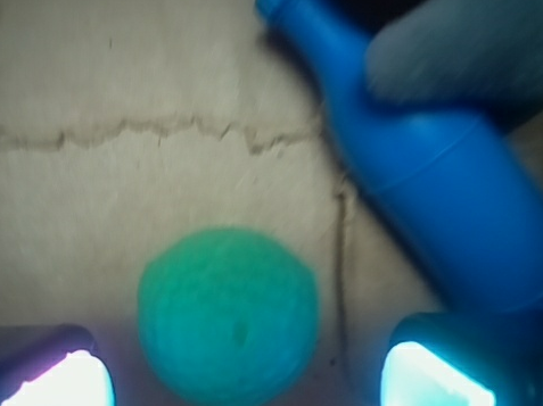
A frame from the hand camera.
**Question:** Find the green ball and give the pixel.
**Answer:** 231,320

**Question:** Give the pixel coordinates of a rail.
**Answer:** Not found.

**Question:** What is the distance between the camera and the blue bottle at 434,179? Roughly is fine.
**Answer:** About 9 cm.

